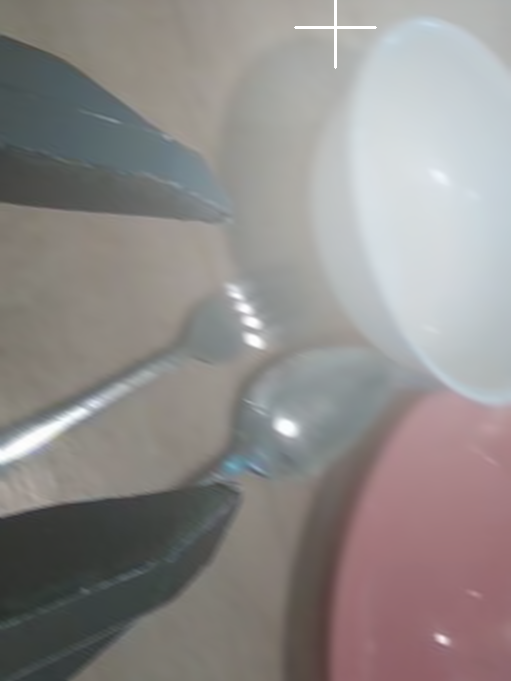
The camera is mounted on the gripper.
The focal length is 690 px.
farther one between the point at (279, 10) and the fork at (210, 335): point at (279, 10)
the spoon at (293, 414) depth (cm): 24.1
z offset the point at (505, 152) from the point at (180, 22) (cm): 6.2
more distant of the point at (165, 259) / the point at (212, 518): point at (165, 259)
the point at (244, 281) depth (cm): 24.1
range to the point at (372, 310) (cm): 23.5
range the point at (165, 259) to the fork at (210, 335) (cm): 2.9
